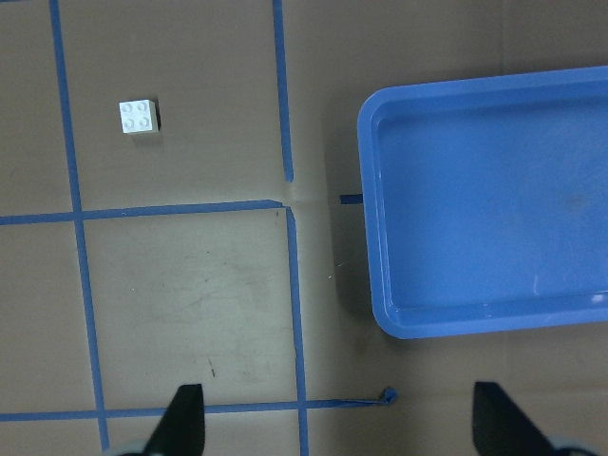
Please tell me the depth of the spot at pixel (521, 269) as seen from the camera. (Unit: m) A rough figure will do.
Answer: about 0.50 m
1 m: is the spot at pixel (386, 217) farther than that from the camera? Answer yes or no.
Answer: no
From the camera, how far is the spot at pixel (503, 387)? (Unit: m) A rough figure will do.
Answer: about 0.51 m
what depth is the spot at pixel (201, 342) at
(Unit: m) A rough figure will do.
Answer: about 0.52 m
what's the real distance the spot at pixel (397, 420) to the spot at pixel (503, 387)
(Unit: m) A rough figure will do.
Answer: about 0.13 m
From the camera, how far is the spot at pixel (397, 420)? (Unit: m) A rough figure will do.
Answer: about 0.52 m
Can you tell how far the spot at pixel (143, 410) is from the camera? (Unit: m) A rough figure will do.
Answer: about 0.53 m
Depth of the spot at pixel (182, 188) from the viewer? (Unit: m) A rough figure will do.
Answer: about 0.50 m
